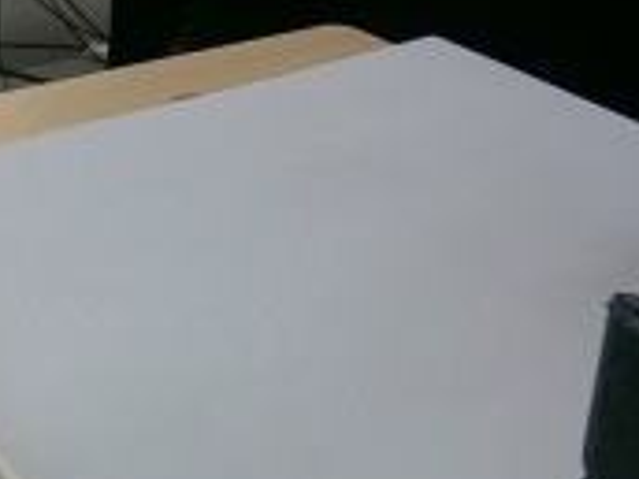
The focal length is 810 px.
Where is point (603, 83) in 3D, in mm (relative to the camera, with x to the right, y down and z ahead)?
(360, -203, 1161)

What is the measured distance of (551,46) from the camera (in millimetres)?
1187

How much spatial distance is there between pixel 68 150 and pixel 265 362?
184 millimetres

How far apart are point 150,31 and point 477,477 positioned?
4.547 ft

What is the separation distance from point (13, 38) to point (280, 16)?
90.2 centimetres

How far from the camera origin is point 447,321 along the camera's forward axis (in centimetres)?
39.3

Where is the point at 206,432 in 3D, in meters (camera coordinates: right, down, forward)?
(-0.042, 0.072, 0.297)

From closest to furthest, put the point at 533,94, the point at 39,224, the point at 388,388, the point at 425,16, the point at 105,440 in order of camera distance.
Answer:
the point at 105,440
the point at 388,388
the point at 39,224
the point at 533,94
the point at 425,16

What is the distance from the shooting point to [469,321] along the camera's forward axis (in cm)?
39.8

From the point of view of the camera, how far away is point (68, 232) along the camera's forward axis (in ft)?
1.239

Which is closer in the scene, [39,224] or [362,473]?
[362,473]

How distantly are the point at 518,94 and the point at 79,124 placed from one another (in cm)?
33.6

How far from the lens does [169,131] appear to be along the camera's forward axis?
19.01 inches

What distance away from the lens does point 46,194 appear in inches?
15.68

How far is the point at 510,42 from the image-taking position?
1223 millimetres

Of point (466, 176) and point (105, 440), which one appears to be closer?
point (105, 440)

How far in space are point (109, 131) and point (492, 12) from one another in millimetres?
879

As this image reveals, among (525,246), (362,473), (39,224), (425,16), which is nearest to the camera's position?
(362,473)

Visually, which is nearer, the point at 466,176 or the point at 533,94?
the point at 466,176

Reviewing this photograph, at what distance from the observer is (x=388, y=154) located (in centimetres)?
52.4

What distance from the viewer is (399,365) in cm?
35.7

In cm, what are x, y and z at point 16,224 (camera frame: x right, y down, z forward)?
(-14.6, -0.8, 37.1)

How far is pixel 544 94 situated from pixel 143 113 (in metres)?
0.331
